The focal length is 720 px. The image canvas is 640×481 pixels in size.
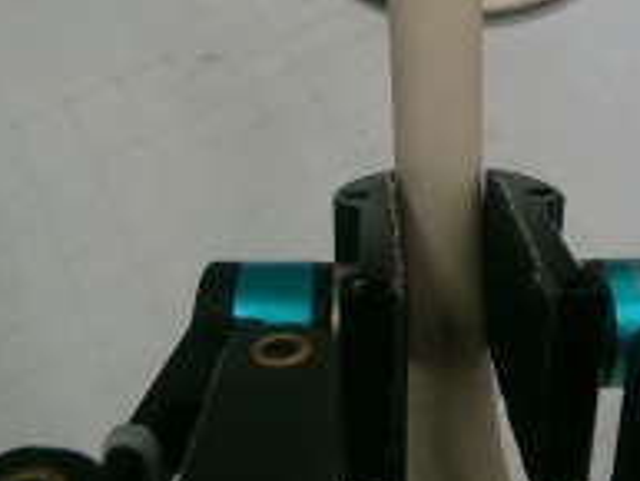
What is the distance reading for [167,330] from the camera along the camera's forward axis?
0.841ft

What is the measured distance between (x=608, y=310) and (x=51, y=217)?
256 millimetres

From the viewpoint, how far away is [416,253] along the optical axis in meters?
0.102

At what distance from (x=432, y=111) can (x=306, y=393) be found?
0.049 metres

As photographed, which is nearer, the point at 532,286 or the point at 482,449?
the point at 532,286

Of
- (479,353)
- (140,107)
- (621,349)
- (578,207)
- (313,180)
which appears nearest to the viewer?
(621,349)

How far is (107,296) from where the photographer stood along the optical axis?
0.267 meters

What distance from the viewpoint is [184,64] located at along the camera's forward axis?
0.324 metres

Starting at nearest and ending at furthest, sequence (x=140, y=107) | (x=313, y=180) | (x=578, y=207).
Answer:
1. (x=578, y=207)
2. (x=313, y=180)
3. (x=140, y=107)

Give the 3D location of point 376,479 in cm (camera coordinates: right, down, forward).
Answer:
(0.6, 2.6, 8.0)

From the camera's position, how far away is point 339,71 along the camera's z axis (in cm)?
31.1

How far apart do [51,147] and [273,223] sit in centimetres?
10.6

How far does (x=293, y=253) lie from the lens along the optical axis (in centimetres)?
26.5

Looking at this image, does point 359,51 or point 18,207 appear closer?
point 18,207

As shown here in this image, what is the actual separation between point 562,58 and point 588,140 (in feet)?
0.152

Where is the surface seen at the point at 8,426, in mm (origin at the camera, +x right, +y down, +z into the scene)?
(-102, 61, 246)

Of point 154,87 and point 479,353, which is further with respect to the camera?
point 154,87

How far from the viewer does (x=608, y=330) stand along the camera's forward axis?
0.240ft

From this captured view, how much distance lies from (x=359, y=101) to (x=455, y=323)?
0.694ft

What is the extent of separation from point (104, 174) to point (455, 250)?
0.736 ft

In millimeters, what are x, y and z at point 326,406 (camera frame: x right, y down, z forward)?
(1, 14, 60)

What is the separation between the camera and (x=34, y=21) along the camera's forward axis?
353 millimetres

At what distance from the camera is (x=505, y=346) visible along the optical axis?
90 millimetres
